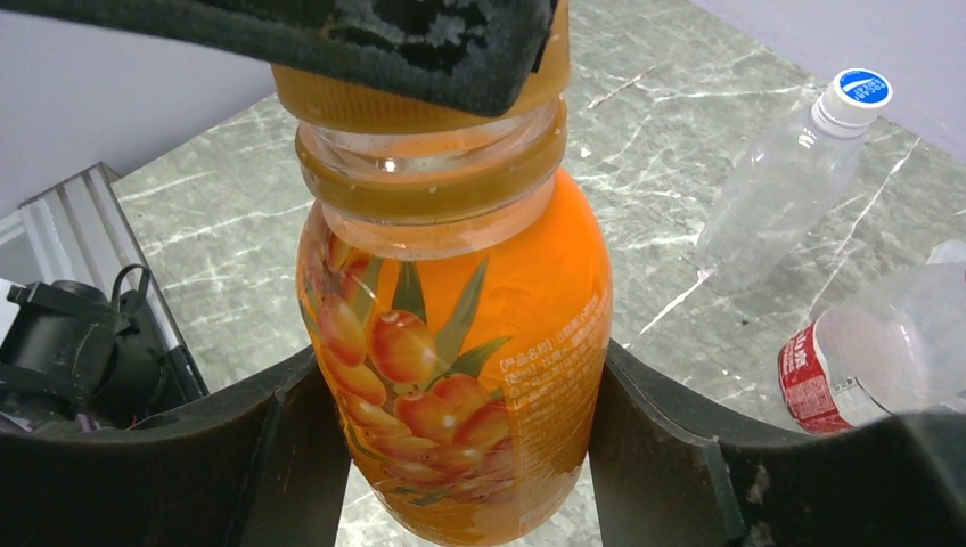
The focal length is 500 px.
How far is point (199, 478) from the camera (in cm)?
6.3
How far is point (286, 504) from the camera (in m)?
0.09
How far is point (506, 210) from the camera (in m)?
0.07
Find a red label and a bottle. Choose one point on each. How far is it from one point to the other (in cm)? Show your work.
Red label: pixel (803, 381), depth ≈ 33.5 cm
Bottle: pixel (786, 182), depth ≈ 32.0 cm
Offset in the image plane ≈ 13.4 cm
Depth offset = 33.5 - 32.0 = 1.5 cm
Distance = √(offset in the image plane² + depth offset²) = √(13.4² + 1.5²) = 13.5 cm
